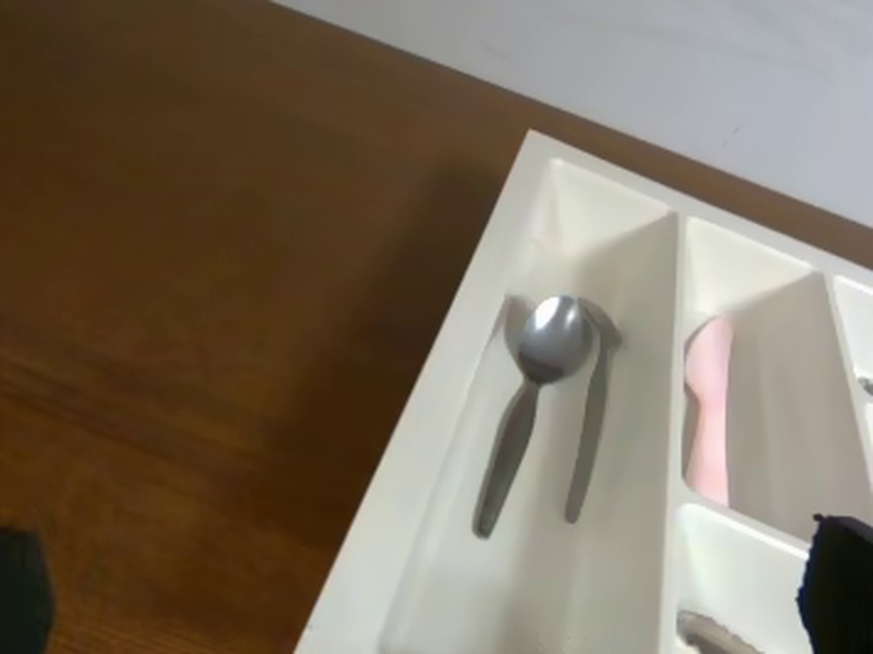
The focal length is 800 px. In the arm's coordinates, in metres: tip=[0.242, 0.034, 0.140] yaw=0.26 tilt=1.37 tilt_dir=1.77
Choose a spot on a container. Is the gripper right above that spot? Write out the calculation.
Container: pixel (409, 451)
Where the gripper would land: below the image
Offset right in the image ≈ 0.016 m
Offset up in the image ≈ 0.077 m
Image right, in the arm's axes = (cos(yaw), sin(yaw)) = (cos(0.26), sin(0.26)) = (0.966, 0.257)
Image up, in the arm's axes = (-sin(yaw), cos(yaw)) = (-0.257, 0.966)
Move = offset right × image right + offset up × image up = 0.016 × (0.966, 0.257) + 0.077 × (-0.257, 0.966) = (-0.004, 0.078) m
Target = tip + move = (0.242, 0.034) + (-0.004, 0.078) = (0.238, 0.112) m
Length of the move = √((-0.004)² + 0.078²) = 0.078 m
Lined up (within 0.02 m)? 0.078 ≥ 0.02, so no
